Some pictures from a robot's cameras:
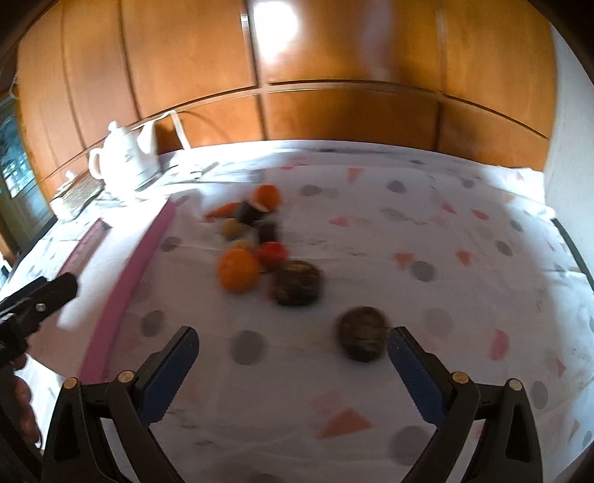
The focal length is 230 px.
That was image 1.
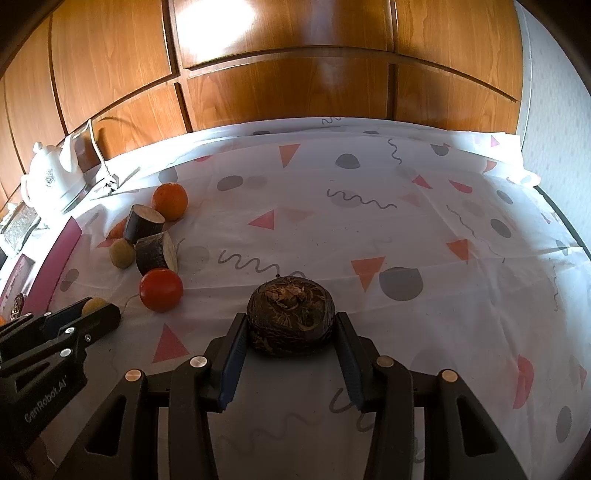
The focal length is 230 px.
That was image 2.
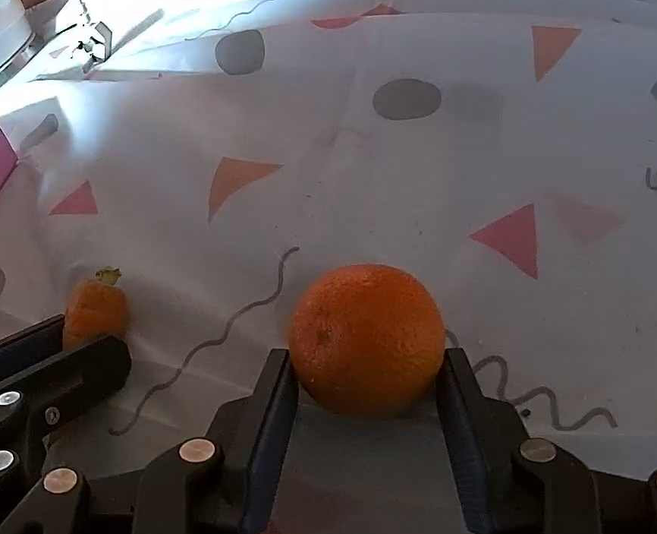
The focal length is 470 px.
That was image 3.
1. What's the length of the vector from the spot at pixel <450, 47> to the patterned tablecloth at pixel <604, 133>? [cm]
about 8.3 cm
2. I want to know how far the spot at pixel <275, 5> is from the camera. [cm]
about 28.4 cm
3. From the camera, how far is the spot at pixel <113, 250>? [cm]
about 17.0 cm
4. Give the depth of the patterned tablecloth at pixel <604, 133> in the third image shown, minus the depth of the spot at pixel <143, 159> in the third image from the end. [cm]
-26.6 cm
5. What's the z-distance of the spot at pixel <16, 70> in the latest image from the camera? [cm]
about 35.7 cm
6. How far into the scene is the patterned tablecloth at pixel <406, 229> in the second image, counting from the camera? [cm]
about 16.8 cm
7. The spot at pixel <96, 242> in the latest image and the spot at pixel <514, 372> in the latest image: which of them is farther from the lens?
the spot at pixel <96, 242> in the latest image
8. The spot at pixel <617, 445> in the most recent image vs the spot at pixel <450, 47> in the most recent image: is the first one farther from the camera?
no
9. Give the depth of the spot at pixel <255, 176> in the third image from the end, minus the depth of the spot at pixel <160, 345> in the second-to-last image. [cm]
26.5 cm
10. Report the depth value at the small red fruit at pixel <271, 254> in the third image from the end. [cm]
about 22.6 cm
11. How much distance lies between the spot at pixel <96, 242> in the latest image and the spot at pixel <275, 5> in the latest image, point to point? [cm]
about 20.9 cm
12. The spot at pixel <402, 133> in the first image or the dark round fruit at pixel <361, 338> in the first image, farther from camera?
the spot at pixel <402, 133> in the first image
